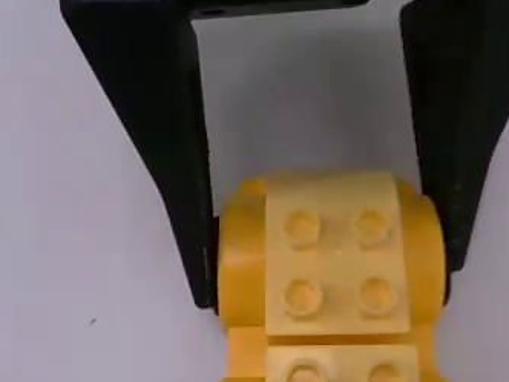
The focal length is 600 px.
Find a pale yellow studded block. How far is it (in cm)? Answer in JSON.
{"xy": [336, 267], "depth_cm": 13.4}
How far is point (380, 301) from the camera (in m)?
0.131
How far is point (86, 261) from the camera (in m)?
0.174
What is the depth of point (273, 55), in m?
0.204
